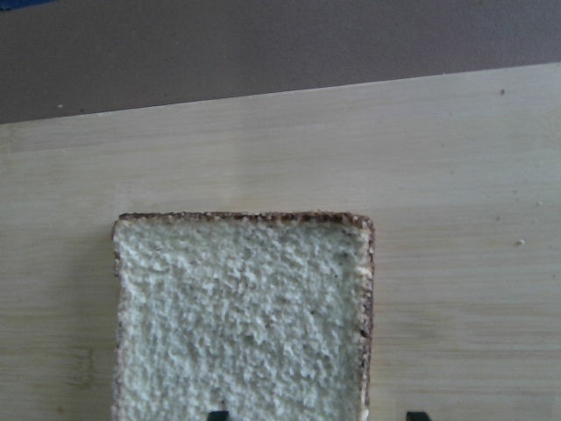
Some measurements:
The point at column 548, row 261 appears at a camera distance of 16 cm.
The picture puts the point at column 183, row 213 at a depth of 17 cm.
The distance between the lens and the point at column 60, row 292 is 19 cm.
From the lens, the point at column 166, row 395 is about 17 cm away.
